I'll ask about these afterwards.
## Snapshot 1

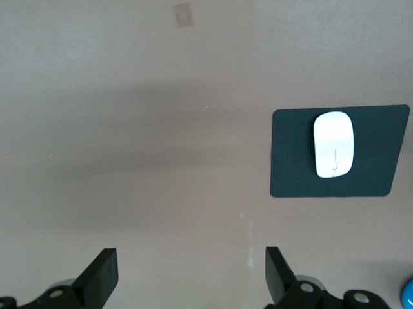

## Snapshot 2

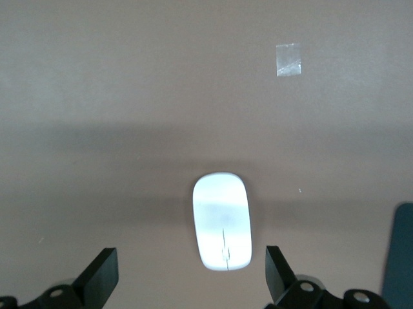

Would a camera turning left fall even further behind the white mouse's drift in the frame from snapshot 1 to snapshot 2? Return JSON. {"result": "no"}
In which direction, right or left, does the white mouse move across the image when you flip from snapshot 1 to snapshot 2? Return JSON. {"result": "left"}
